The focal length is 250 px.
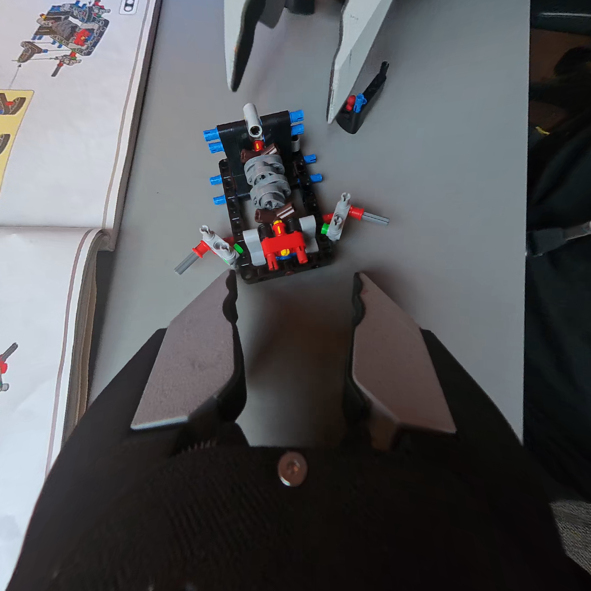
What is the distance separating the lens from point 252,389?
0.459 ft

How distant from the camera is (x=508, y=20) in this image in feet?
0.659

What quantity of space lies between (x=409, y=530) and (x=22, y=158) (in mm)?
278

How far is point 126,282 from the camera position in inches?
6.09

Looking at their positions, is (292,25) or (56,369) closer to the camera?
(56,369)

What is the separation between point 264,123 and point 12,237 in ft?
0.526

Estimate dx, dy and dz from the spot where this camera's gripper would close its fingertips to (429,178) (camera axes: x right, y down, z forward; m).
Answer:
(0.092, -0.065, 0.017)

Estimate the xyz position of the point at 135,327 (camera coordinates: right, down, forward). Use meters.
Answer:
(-0.096, 0.019, 0.148)

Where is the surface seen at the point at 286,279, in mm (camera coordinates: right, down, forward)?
(-6, -10, 154)

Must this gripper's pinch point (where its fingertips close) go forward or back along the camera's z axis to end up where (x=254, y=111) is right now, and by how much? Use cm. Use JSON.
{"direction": "back", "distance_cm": 2.1}

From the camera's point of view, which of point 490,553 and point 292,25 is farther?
point 292,25

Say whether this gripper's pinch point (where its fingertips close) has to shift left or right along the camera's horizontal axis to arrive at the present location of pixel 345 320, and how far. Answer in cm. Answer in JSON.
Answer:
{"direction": "right", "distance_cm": 3.0}

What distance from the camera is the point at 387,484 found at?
4.8cm

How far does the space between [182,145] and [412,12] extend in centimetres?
21.9

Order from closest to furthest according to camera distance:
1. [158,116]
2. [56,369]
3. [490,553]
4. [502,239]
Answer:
[490,553] < [56,369] < [502,239] < [158,116]

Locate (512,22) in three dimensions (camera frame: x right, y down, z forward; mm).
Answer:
(175, -221, 200)

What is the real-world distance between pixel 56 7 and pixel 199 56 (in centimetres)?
12.9

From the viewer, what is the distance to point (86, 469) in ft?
0.174

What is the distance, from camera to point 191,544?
4.1cm

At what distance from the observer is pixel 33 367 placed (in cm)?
13.2

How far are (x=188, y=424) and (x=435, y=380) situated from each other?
68 millimetres

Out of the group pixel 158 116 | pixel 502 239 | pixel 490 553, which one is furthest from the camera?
pixel 158 116

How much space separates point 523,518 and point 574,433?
0.769ft

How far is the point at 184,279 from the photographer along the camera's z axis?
0.155 metres

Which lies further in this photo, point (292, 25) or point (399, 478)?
point (292, 25)

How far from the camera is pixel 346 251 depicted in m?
0.158

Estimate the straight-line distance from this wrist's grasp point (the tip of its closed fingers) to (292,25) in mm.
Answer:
212
